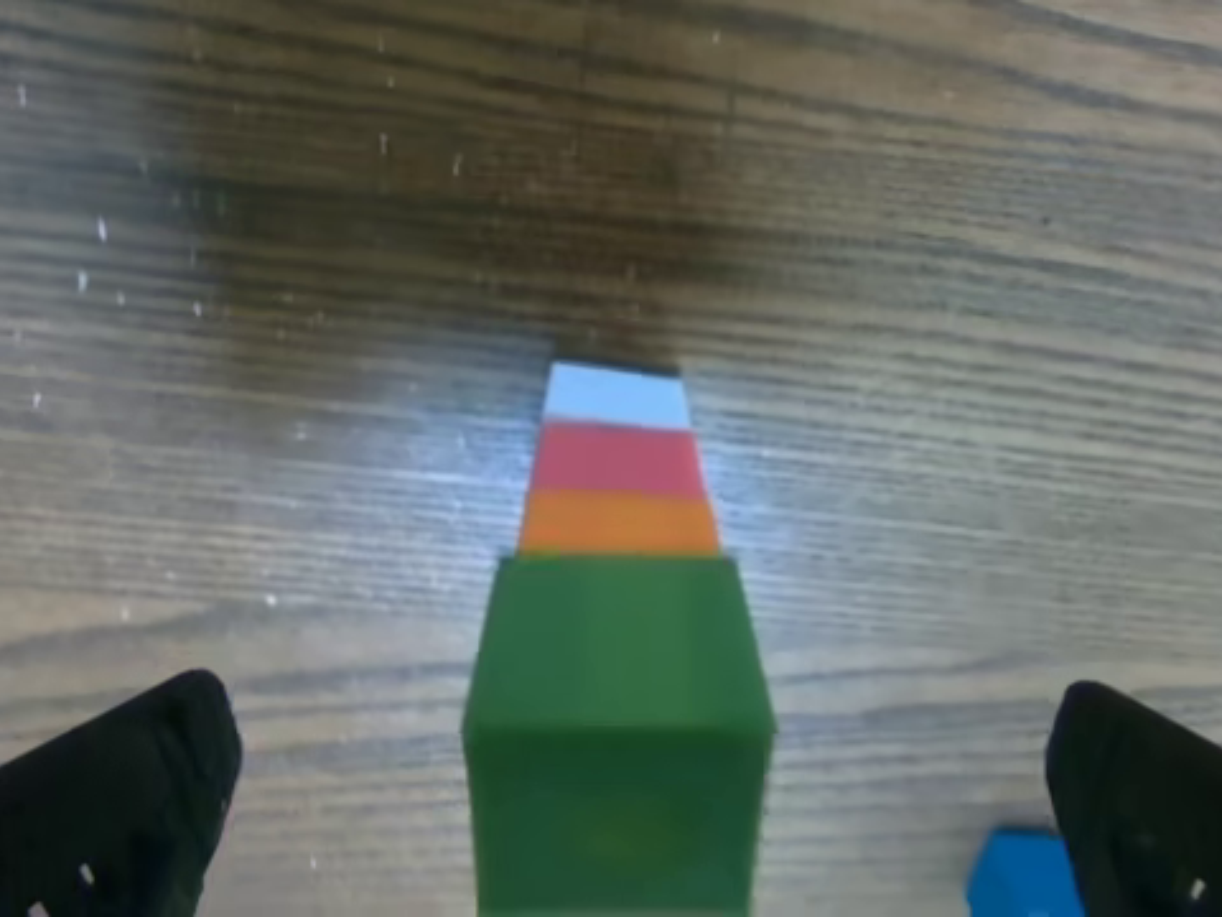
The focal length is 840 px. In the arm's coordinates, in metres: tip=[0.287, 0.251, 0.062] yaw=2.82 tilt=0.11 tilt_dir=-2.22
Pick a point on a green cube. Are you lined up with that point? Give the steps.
Green cube: pixel (622, 724)
Spot straight below the gripper: (640, 723)
Offset right in the image ≈ -0.002 m
Offset up in the image ≈ 0.015 m
Image right, in the arm's axes = (cos(yaw), sin(yaw)) = (cos(2.82), sin(2.82)) = (-0.949, 0.316)
Image up, in the arm's axes = (-sin(yaw), cos(yaw)) = (-0.316, -0.949)
Move = offset right × image right + offset up × image up = -0.002 × (-0.949, 0.316) + 0.015 × (-0.316, -0.949) = (-0.003, -0.015) m
New position = tip + move = (0.287, 0.251) + (-0.003, -0.015) = (0.284, 0.236) m
Distance to move = √((-0.003)² + (-0.015)²) = 0.015 m
Lined up (within 0.02 m)? 0.015 < 0.02, so yes
